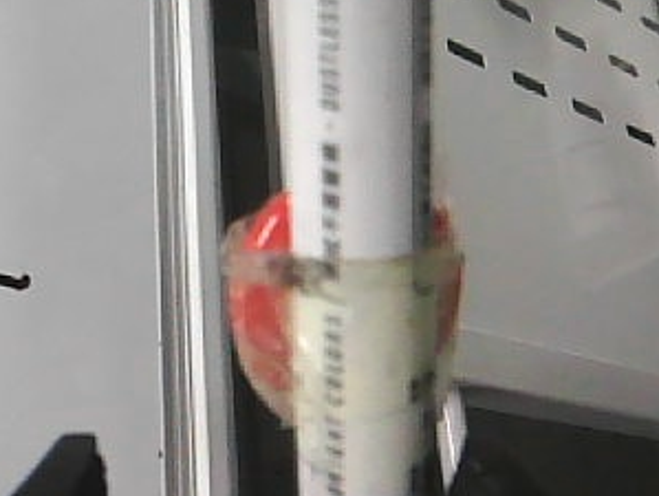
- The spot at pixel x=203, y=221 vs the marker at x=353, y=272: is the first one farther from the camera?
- yes
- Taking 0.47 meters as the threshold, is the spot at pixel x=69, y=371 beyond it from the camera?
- no
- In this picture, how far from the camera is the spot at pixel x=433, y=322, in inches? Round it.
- Estimated at 4 inches.
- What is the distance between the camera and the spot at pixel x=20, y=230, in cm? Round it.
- Depth: 25 centimeters.
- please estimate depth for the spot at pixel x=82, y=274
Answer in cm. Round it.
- Its depth is about 26 centimeters.
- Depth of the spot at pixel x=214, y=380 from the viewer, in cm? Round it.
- Close to 27 centimeters.
